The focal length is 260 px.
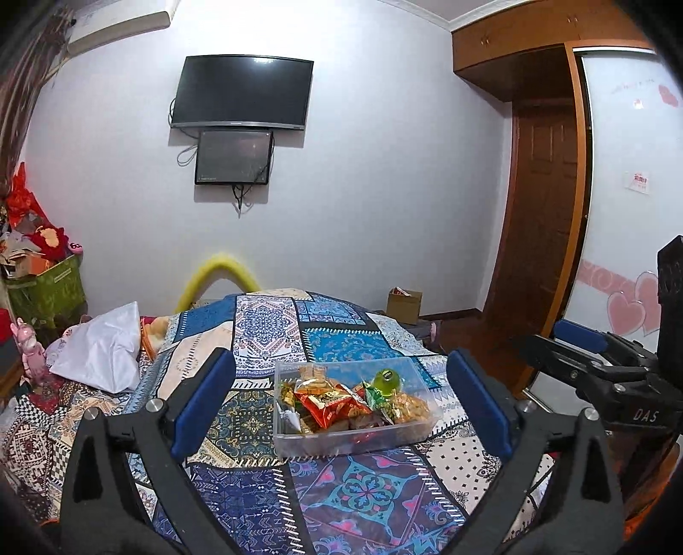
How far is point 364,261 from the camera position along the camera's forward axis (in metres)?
1.679

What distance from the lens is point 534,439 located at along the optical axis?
4.7 cm

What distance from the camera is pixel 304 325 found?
2.166ft

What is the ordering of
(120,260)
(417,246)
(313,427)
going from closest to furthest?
(313,427), (120,260), (417,246)

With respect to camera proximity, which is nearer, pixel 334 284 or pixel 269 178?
pixel 269 178

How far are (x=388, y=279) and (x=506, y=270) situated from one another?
1075mm

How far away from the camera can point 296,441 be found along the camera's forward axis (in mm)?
303

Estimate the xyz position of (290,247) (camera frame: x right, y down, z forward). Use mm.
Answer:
(-296, -161, 1486)

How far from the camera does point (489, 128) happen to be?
1680 mm

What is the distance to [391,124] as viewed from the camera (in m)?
1.428

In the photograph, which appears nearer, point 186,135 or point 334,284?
point 186,135

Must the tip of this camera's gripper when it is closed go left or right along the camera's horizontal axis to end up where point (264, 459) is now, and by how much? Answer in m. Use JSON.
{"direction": "left", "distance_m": 0.119}

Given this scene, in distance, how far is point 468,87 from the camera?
4.918 ft

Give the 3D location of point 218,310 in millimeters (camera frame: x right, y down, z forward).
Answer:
(-353, 98, 690)

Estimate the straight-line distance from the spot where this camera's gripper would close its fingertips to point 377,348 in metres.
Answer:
0.536

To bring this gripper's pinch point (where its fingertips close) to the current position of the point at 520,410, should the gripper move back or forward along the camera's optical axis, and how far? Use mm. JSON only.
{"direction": "back", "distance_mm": 69}

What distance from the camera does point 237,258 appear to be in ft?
4.582

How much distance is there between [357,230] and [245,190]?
703 millimetres

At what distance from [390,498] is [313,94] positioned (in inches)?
65.28

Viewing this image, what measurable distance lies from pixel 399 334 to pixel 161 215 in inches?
52.06

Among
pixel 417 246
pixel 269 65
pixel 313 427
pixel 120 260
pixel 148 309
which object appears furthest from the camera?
pixel 417 246

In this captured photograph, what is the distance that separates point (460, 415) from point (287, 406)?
12.79 inches

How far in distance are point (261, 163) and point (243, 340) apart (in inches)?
38.58

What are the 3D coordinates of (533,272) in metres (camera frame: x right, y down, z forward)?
(1.472, -0.028, 1.628)

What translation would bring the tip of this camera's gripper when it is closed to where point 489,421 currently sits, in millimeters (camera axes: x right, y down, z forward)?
(51, 15, -61)

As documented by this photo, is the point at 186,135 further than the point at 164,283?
No

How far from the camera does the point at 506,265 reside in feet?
6.247
